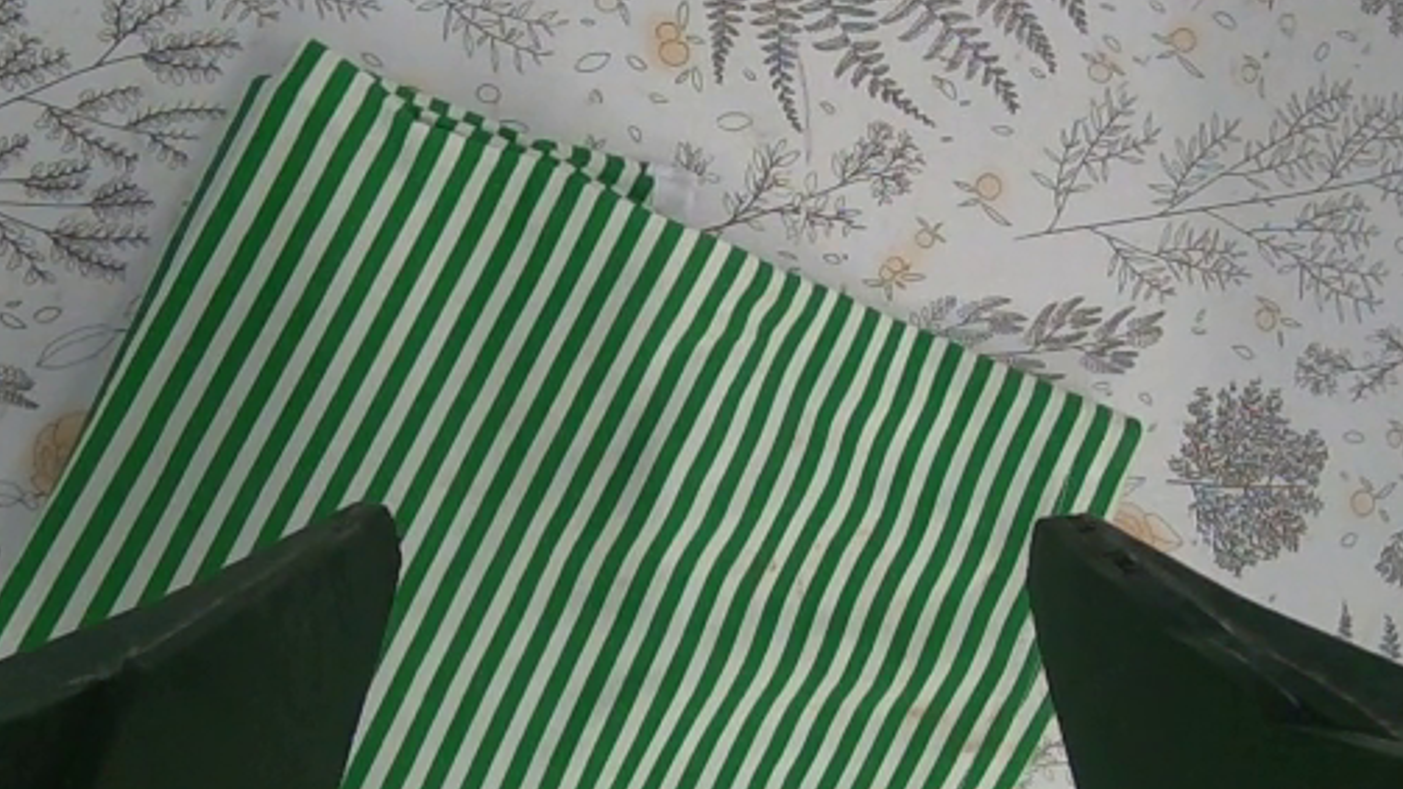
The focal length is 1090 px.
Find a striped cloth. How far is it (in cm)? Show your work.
Location: (707, 698)
Edges: (130, 335), (1034, 746)
Apparent span = √((1034 − 130)² + (746 − 335)²) = 993 px
Real span ≈ 27.2 cm
Depth = focal length × real span / apparent span = 1090 × 27.2 / 993 = 29.9 cm
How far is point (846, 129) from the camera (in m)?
0.332
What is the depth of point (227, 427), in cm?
28.1
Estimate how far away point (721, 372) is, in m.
0.310
